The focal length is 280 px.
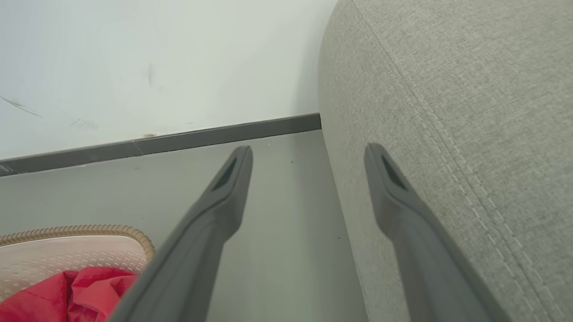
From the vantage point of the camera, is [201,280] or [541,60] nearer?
[201,280]

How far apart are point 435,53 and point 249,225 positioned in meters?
0.396

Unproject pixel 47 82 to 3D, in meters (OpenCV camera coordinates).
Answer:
(-0.400, -0.132, 0.457)

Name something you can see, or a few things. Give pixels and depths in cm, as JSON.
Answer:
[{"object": "dark baseboard", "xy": [155, 145], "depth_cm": 59.5}, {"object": "basket", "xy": [40, 236], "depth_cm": 33.9}, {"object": "seat", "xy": [498, 111], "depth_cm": 13.3}]

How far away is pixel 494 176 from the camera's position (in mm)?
123

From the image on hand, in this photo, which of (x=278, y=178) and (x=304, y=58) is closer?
(x=304, y=58)

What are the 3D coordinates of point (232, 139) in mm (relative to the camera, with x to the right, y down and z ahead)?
(-113, -47, 599)

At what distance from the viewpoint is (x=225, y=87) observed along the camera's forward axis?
49.6 cm

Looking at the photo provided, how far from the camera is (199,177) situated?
0.561 metres

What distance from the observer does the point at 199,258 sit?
0.223ft

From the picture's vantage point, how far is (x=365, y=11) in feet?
0.800

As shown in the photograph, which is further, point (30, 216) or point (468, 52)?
point (30, 216)

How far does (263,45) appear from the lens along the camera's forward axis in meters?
0.437

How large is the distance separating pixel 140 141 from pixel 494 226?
23.97 inches

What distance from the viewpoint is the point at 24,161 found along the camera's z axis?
0.596 m

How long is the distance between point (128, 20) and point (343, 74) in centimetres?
33.3

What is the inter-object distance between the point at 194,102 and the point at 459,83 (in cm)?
45.8

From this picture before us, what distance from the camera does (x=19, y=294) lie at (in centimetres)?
35.8
